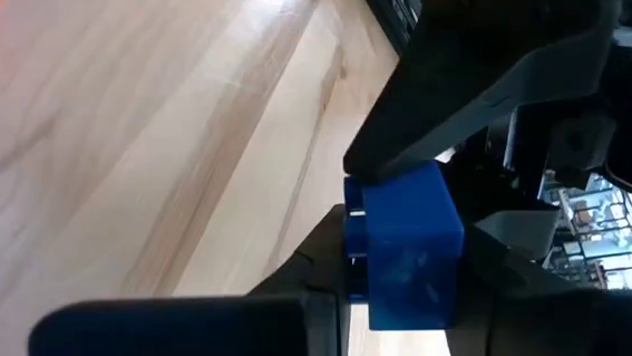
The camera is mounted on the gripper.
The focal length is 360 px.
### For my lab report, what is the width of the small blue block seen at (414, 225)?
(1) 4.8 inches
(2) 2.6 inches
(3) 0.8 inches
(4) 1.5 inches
3

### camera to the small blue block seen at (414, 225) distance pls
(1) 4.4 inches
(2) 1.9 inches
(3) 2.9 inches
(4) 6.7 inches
3

